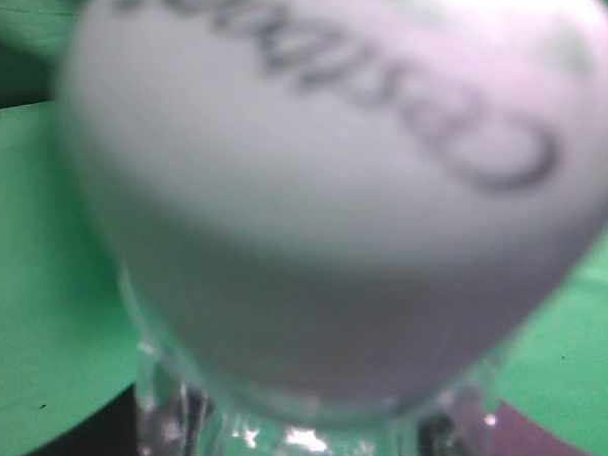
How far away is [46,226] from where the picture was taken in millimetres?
515

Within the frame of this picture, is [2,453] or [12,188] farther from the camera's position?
[12,188]

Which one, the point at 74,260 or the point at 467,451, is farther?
the point at 74,260

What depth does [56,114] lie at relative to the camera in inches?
24.66

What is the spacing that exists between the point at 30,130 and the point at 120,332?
309 mm

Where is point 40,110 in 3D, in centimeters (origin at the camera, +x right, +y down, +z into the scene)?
(-33.1, -14.8, 62.8)

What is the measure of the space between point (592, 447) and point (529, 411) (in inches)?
2.07

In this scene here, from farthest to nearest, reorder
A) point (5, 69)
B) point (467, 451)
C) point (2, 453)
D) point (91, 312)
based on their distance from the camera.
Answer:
point (5, 69), point (91, 312), point (2, 453), point (467, 451)

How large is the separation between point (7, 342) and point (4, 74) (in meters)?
0.329

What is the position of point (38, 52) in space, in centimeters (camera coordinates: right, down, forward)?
(-30.9, -20.4, 58.1)

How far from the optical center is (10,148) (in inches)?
22.84

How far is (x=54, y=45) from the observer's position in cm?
58.4

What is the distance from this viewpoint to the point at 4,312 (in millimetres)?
450

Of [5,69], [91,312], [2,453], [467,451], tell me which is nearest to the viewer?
[467,451]

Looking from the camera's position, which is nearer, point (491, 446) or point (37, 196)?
point (491, 446)

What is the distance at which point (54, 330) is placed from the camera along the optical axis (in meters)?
0.444

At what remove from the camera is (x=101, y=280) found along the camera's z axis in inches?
18.94

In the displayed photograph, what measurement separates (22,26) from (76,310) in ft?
1.087

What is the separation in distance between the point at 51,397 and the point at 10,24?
40.4 cm

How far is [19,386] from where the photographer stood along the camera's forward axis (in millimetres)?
410

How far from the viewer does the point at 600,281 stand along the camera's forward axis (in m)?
0.528

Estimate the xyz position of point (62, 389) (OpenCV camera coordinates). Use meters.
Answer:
(-0.196, 0.131, 0.412)

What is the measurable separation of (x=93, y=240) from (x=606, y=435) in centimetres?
49.8
